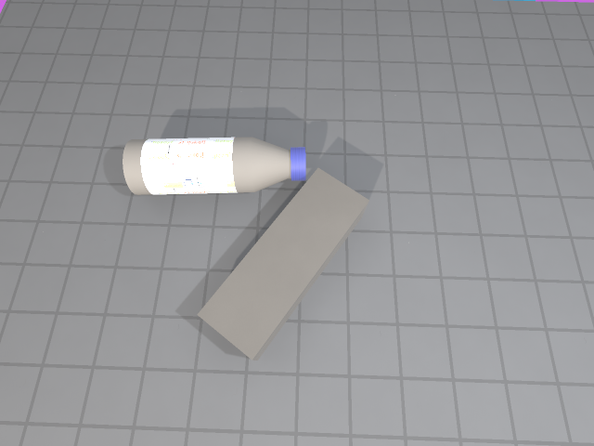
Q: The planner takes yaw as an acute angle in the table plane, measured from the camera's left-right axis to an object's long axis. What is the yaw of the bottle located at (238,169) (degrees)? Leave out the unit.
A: 1
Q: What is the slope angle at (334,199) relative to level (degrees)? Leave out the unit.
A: 0
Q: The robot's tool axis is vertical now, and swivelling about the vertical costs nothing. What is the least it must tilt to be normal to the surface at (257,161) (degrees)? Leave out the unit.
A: 31
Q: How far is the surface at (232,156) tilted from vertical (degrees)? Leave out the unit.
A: 77
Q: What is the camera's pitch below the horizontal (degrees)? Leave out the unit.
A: 69
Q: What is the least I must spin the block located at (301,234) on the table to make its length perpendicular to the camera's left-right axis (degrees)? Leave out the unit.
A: 37
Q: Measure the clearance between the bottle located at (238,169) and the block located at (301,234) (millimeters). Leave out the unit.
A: 6
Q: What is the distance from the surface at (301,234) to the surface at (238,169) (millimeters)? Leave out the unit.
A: 76
